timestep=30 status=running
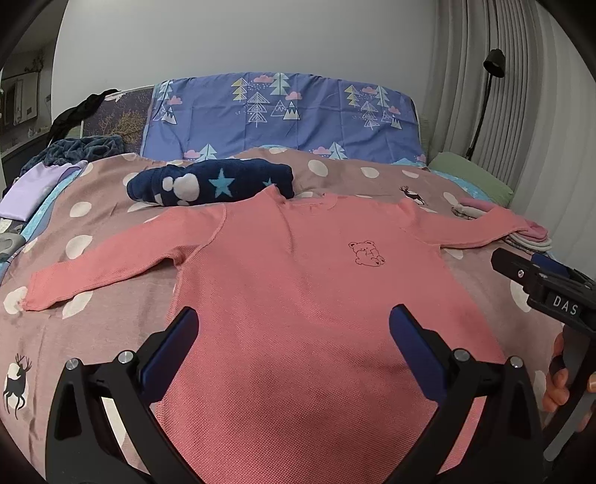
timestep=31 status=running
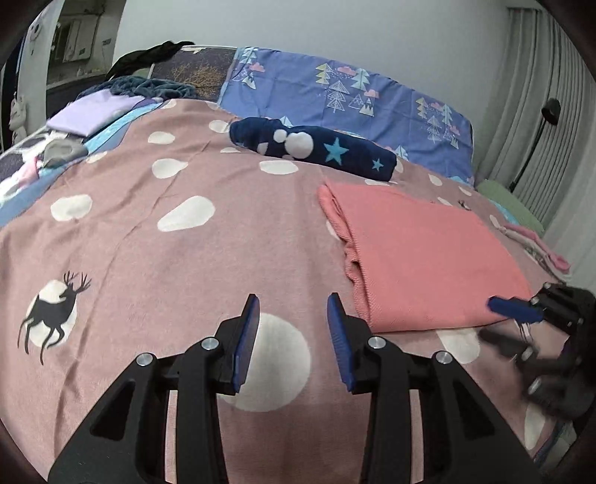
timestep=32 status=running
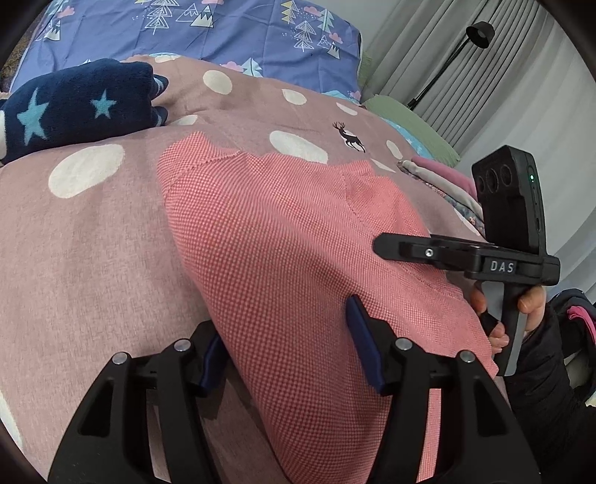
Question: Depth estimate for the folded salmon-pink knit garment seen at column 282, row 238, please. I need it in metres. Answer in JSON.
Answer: {"estimate_m": 0.10}

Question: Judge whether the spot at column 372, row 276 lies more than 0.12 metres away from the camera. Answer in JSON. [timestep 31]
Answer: {"estimate": true}

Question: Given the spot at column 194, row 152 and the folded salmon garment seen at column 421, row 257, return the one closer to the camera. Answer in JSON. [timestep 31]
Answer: {"estimate": "folded salmon garment seen at column 421, row 257"}

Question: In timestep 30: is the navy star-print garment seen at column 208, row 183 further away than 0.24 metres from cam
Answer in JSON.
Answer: {"estimate": true}

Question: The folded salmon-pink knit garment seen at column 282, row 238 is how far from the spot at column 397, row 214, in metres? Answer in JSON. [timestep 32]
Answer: {"estimate_m": 0.11}

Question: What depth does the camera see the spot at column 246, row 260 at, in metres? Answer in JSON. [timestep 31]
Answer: {"estimate_m": 0.20}

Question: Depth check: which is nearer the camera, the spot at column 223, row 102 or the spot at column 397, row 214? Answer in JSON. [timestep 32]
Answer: {"estimate": "spot at column 397, row 214"}

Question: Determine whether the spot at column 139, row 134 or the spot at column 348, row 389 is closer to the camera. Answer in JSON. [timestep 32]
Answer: {"estimate": "spot at column 348, row 389"}

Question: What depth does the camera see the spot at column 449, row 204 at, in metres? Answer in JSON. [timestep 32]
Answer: {"estimate_m": 0.35}

